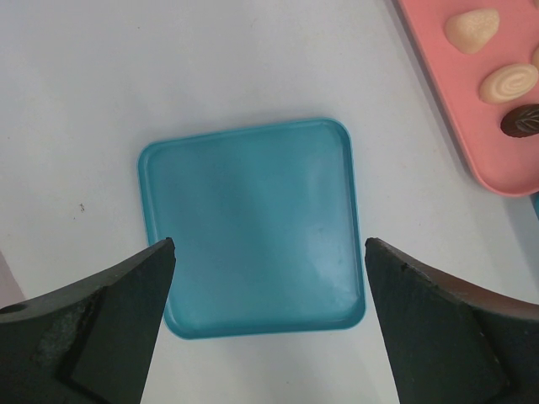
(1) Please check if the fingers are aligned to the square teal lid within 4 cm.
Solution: No.
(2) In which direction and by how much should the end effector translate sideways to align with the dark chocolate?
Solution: Right: 19.3 cm.
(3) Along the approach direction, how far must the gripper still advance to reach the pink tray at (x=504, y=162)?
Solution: About 11.4 cm.
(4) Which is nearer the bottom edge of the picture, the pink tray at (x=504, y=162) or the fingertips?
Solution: The fingertips.
